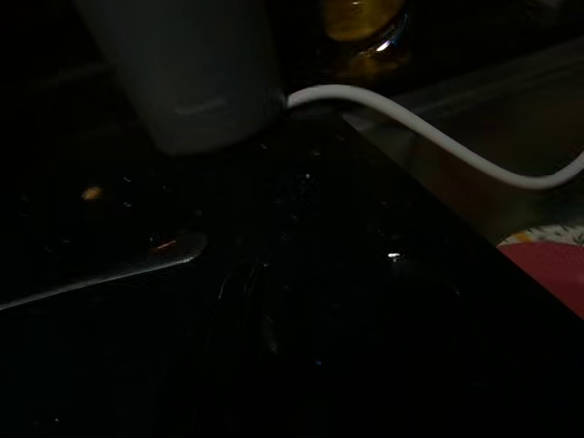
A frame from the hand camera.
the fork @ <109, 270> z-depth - 188 mm
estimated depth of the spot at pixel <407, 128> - 302 mm
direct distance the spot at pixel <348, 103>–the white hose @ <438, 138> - 78 mm
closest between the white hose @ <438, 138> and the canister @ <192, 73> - the canister
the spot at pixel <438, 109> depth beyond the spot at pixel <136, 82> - 83 mm
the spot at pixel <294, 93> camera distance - 299 mm
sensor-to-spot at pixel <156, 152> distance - 283 mm
